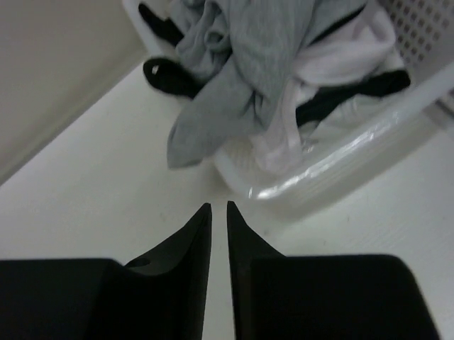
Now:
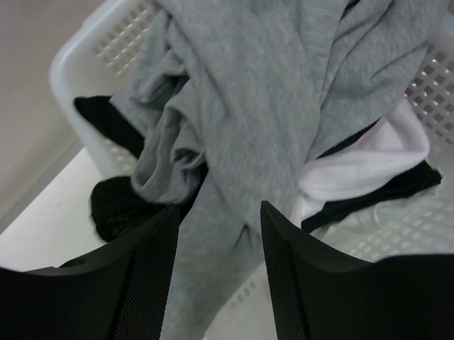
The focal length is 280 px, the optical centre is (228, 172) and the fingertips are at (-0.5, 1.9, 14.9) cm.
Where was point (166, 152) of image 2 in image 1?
[201, 37]
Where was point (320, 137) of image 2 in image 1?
[313, 28]
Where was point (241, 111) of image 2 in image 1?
out of view
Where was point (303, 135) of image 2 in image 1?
[299, 16]
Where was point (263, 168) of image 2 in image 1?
[268, 37]
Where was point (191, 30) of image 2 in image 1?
out of view
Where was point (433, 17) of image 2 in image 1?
out of view
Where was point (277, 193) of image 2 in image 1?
[276, 57]
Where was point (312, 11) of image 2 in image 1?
out of view
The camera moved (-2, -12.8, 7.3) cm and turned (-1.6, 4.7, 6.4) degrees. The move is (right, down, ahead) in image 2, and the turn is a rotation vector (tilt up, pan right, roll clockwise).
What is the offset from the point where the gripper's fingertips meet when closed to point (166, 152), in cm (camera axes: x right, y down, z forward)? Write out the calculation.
Match in image 1: (201, 37)
Lens distortion: small
With the camera's turn undone = (201, 37) rotated by (1.6, -4.7, -6.4) degrees = (161, 31)
Shift in y = 31 - 152 = -121 px
Pixels from centre = 31 - 172 = -141 px
Depth = (focal length * move down - pixels from centre * move ahead) / shift = (280 * (-12.8) - (-141) * 7.3) / (-121) = (-3584 - (-1029.3)) / (-121) = -2554.7 / (-121) = 21.1 cm
Right of the camera = (x - centre x) * depth / focal length = (166 - 228) * 21.1 / 280 = -4.7 cm
Down from the camera = (y - centre y) * depth / focal length = (152 - 172) * 21.1 / 280 = -1.5 cm
Offset = (right, down, depth) - fingertips = (-4.7, -1.5, 21.1) - (-0.5, 1.9, 14.9) = (-4.2, -3.4, 6.2) cm
Between the fingers? no
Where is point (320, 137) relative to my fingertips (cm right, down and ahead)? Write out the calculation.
Match in image 1: (313, 28)
Lens distortion: small
With the camera's turn undone = (313, 28) rotated by (1.6, -4.7, -6.4) degrees = (273, 14)
Shift in y = 14 - 137 = -123 px
Pixels from centre = 14 - 172 = -158 px
Depth = (focal length * move down - pixels from centre * move ahead) / shift = (280 * (-12.8) - (-158) * 7.3) / (-123) = (-3584 - (-1153.4)) / (-123) = -2430.6 / (-123) = 19.8 cm
Right of the camera = (x - centre x) * depth / focal length = (320 - 228) * 19.8 / 280 = 6.5 cm
Down from the camera = (y - centre y) * depth / focal length = (137 - 172) * 19.8 / 280 = -2.5 cm
Offset = (right, down, depth) - fingertips = (6.5, -2.5, 19.8) - (-0.5, 1.9, 14.9) = (7.0, -4.4, 4.9) cm
Between the fingers? no
